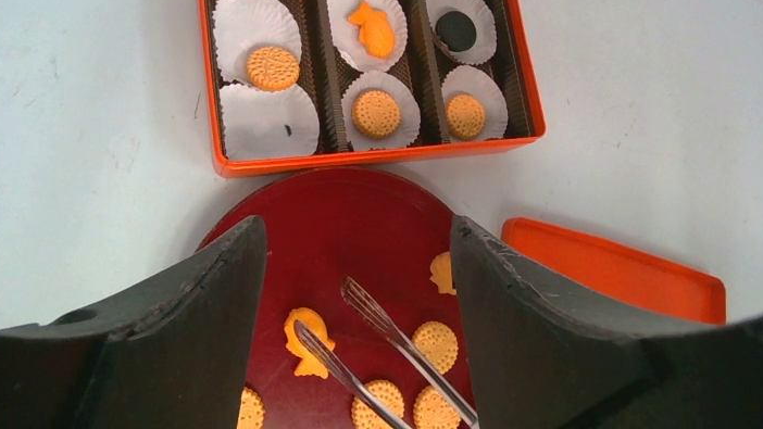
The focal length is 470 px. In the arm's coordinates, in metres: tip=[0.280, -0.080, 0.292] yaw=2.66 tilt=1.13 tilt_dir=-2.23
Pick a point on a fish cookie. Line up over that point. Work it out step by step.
Fish cookie: pixel (310, 319)
Where the gripper would land: (253, 255)
Error right in the image ~ 0.049 m
Error up in the image ~ -0.055 m
Image right, in the arm's axes = (cos(yaw), sin(yaw)) = (cos(2.66), sin(2.66)) = (-0.886, 0.463)
Image up, in the arm's axes = (-sin(yaw), cos(yaw)) = (-0.463, -0.886)
Move = error right * image right + error up * image up = 0.049 * (-0.886, 0.463) + (-0.055) * (-0.463, -0.886) = (-0.018, 0.071) m
Target = tip + move = (0.280, -0.080) + (-0.018, 0.071) = (0.262, -0.009) m
Distance to move = sqrt((-0.018)**2 + 0.071**2) = 0.073 m
Lined up to begin with (within 0.02 m)? 0.073 >= 0.02, so no
